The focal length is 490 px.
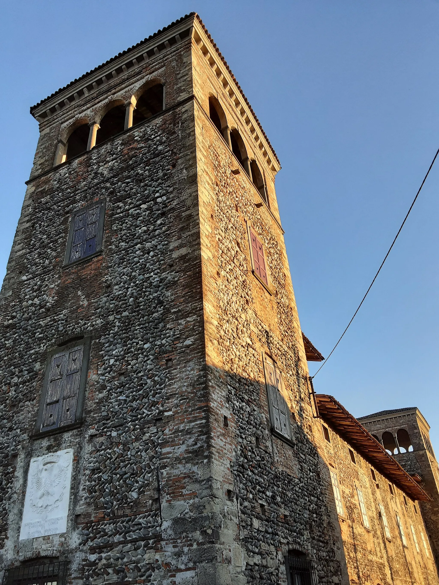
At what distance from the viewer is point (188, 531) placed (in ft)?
23.2

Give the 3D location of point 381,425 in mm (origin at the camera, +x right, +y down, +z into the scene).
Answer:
(12236, 10117, 37375)

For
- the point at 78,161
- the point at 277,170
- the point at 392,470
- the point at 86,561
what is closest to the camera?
the point at 86,561

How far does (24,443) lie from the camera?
30.9 ft

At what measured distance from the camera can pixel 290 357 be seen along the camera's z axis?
43.4ft

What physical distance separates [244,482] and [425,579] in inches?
859

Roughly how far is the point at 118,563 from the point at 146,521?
715 millimetres

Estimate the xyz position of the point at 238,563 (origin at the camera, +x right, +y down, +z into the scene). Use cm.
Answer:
(29, 405, 737)

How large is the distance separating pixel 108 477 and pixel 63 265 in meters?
5.34

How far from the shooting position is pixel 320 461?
12.7m

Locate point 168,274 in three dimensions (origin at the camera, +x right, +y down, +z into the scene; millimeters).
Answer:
(-1009, -350, 9820)

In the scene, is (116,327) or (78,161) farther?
(78,161)

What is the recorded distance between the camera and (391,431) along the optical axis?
36844mm

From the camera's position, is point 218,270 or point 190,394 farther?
point 218,270

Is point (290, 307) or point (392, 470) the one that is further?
point (392, 470)

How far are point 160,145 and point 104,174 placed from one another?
5.56 ft

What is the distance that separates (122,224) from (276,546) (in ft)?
24.0

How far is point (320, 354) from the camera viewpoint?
1756cm

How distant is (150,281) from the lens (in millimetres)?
9969

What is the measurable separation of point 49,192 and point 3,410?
246 inches

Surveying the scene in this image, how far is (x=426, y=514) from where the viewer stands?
31.5m

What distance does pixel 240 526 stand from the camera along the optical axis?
25.5 feet

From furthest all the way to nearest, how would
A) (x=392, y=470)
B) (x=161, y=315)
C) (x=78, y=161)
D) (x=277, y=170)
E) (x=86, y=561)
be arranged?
(x=392, y=470)
(x=277, y=170)
(x=78, y=161)
(x=161, y=315)
(x=86, y=561)
